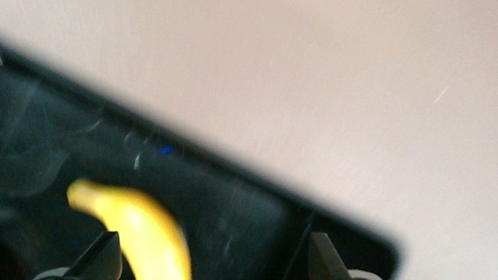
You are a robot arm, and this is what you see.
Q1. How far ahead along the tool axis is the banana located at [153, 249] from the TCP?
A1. 6.2 centimeters

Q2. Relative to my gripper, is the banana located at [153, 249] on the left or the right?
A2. Left

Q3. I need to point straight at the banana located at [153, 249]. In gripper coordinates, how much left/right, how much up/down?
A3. Left 4.8 centimeters, down 2.7 centimeters

